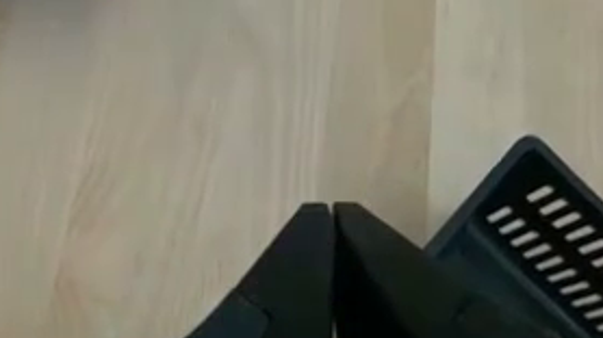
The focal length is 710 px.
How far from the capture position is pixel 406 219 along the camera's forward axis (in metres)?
0.294

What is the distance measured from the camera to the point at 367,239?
91mm

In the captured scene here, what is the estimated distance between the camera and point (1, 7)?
26.9cm

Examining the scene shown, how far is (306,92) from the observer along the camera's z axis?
0.297 m

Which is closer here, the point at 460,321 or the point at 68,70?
the point at 460,321

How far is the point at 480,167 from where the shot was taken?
0.311 meters

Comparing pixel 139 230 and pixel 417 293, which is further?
pixel 139 230

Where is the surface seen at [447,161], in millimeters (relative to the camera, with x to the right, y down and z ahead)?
(62, -4, 307)

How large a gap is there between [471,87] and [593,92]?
6.5 centimetres

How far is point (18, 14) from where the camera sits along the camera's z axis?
0.270 meters

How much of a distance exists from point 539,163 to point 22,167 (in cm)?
18.7

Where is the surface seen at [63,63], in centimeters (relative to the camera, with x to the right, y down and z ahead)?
(-9.4, -4.1, 27.0)

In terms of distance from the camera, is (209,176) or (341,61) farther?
(341,61)

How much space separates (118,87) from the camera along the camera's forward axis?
274 mm

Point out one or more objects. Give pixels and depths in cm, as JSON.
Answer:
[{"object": "slotted wall", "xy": [584, 284], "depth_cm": 28.2}]

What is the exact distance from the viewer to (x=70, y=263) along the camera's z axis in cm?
25.1

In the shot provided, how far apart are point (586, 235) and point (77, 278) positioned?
184 mm

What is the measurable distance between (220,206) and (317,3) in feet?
0.340
